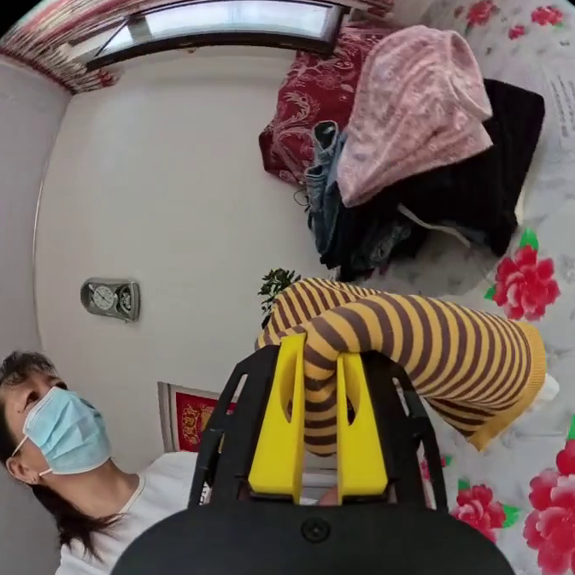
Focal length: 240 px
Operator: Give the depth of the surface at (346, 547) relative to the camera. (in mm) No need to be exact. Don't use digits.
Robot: twenty-nine millimetres
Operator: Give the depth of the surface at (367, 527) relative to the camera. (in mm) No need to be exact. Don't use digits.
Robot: thirty-two millimetres
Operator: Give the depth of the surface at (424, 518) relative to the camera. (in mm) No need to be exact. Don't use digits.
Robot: thirty-one millimetres
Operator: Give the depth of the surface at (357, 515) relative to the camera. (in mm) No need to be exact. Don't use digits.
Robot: thirty-five millimetres
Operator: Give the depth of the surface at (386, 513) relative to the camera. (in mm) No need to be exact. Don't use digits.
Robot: thirty-five millimetres
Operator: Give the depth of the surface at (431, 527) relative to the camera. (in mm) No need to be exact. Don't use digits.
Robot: twenty-nine millimetres
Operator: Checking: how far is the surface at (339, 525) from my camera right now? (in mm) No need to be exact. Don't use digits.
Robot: thirty-four millimetres
